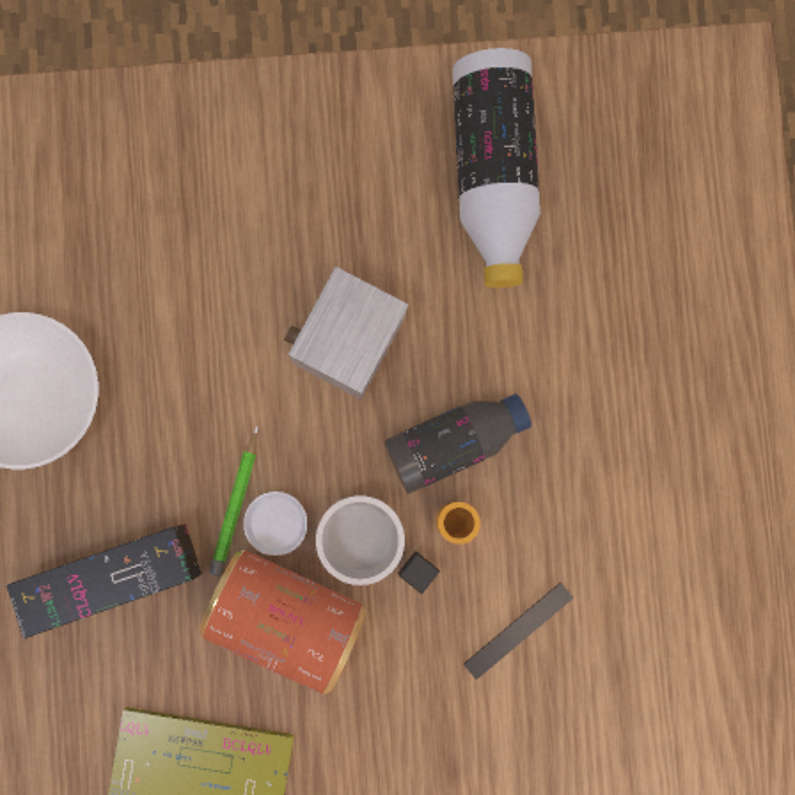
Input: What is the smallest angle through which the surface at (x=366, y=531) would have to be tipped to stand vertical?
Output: Roughly 90 deg.
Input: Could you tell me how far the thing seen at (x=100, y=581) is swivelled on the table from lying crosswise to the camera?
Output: Roughly 19 deg.
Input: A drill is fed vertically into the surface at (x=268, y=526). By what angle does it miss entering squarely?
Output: Roughly 0 deg.
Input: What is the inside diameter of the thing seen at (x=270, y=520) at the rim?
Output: Roughly 0.049 m.
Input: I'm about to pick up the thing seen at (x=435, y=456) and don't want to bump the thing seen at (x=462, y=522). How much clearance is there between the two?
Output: Roughly 0.020 m.
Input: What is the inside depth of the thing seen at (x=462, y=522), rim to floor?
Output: Roughly 0.041 m.
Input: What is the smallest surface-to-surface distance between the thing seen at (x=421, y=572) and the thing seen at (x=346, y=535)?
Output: Roughly 0.009 m.
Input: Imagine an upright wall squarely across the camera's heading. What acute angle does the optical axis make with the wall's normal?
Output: Roughly 84 deg.
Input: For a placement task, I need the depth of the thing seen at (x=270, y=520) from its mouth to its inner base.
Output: Roughly 0.010 m.
